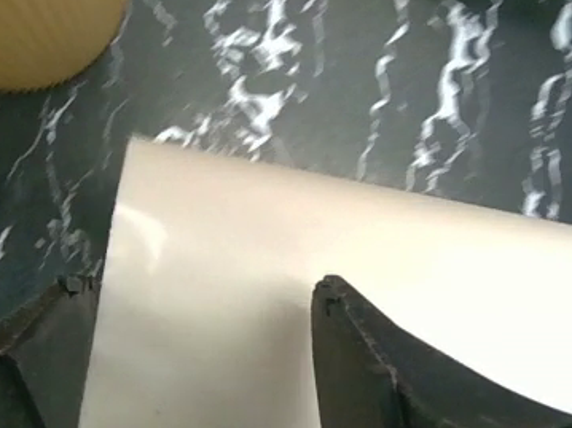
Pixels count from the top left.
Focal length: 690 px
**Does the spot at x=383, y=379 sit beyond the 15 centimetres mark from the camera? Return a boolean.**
False

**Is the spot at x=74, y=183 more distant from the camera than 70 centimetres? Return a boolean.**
False

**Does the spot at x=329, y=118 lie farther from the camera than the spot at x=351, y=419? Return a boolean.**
True

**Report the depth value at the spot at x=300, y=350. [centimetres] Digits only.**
16.5

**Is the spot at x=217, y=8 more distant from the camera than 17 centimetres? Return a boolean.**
True

